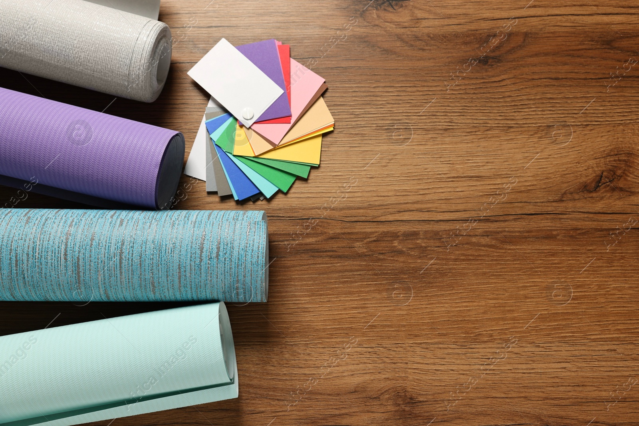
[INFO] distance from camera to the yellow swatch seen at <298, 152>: 527mm
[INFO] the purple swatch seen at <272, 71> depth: 528mm
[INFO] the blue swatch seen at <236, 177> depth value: 522mm
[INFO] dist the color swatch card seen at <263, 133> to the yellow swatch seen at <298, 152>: 40mm
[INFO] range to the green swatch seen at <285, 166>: 525mm
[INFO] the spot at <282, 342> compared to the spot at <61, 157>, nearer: the spot at <61, 157>
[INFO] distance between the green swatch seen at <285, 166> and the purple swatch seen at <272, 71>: 100mm
